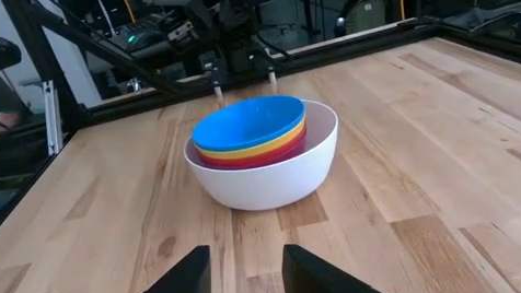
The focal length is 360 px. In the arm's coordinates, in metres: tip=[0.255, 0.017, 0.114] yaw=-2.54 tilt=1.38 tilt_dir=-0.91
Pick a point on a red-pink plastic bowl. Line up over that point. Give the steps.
Red-pink plastic bowl: pixel (268, 155)
Going straight down, the gripper lands: below the image
Offset right in the image ≈ 0.017 m
Offset up in the image ≈ 0.220 m
Image right, in the arm's axes = (cos(yaw), sin(yaw)) = (cos(-2.54), sin(-2.54)) = (-0.824, -0.566)
Image up, in the arm's axes = (-sin(yaw), cos(yaw)) = (0.566, -0.824)
Move = offset right * image right + offset up * image up = 0.017 * (-0.824, -0.566) + 0.220 * (0.566, -0.824) = (0.111, -0.191) m
New position = tip + move = (0.255, 0.017) + (0.111, -0.191) = (0.366, -0.174) m
Length of the move = sqrt(0.111^2 + (-0.191)^2) = 0.221 m
Already lined up (within 0.02 m)? 0.221 >= 0.02, so no
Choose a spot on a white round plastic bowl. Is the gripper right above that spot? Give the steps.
White round plastic bowl: pixel (271, 179)
Going straight down, the gripper lands: below the image
Offset right in the image ≈ 0.015 m
Offset up in the image ≈ 0.195 m
Image right, in the arm's axes = (cos(yaw), sin(yaw)) = (cos(-2.54), sin(-2.54)) = (-0.824, -0.566)
Image up, in the arm's axes = (-sin(yaw), cos(yaw)) = (0.566, -0.824)
Move = offset right * image right + offset up * image up = 0.015 * (-0.824, -0.566) + 0.195 * (0.566, -0.824) = (0.098, -0.169) m
New position = tip + move = (0.255, 0.017) + (0.098, -0.169) = (0.353, -0.152) m
Length of the move = sqrt(0.098^2 + (-0.169)^2) = 0.195 m
Lined up (within 0.02 m)? 0.195 >= 0.02, so no
